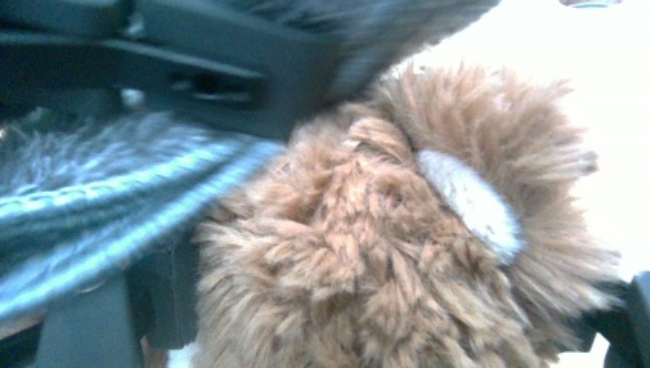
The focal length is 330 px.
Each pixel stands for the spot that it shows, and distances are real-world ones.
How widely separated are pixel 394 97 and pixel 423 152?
0.54 inches

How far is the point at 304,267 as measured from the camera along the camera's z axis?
0.198ft

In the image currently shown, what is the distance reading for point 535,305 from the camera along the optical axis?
61mm

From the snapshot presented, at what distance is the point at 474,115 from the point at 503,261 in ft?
0.094

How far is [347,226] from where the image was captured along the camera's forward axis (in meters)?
0.062

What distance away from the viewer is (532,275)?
0.062 meters

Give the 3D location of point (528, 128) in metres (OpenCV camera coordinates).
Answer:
(0.040, -0.011, 0.065)

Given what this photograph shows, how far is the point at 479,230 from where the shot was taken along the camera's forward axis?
0.203 feet

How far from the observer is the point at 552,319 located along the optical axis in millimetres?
62

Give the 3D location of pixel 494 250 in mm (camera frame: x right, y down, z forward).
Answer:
(31, 12, 61)

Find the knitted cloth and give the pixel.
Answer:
[100,200]

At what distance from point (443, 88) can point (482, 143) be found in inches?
0.55

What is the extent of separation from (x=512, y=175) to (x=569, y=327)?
3.0cm

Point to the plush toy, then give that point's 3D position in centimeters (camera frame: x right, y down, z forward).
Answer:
(399,253), at (1.4, 1.3, 6.1)

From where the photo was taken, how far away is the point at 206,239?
0.218ft

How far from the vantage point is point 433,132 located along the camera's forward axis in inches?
2.68
